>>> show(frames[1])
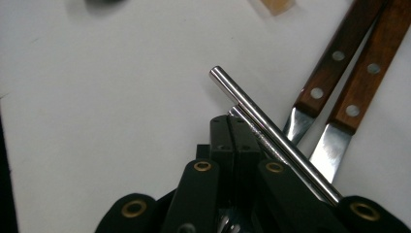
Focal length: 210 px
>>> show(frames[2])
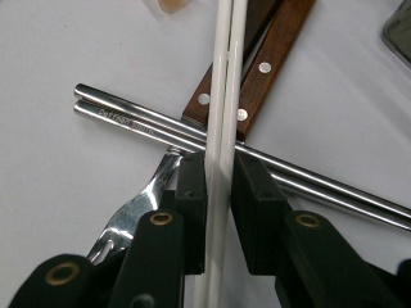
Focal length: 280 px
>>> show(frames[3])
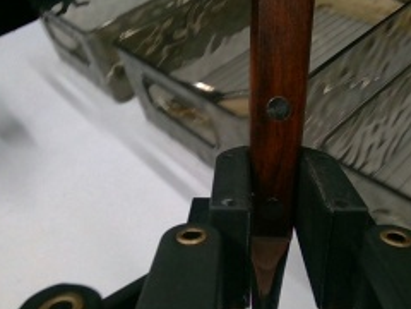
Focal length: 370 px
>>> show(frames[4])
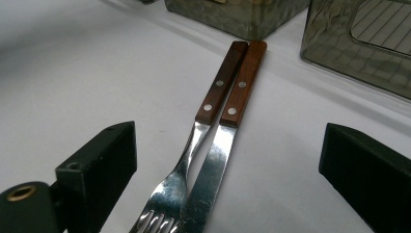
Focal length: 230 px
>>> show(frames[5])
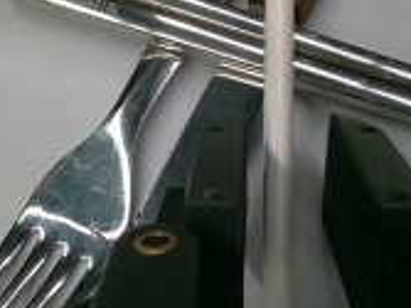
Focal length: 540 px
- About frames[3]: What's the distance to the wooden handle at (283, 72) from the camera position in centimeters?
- 7.7 cm
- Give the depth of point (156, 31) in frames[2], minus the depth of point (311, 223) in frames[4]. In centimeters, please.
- 3.8 cm
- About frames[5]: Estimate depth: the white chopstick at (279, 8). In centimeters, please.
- 10.5 cm
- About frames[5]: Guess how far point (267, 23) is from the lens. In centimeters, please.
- 10.9 cm
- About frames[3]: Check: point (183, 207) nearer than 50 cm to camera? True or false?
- True
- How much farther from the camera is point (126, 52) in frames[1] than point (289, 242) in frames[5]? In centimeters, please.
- 5.4 cm
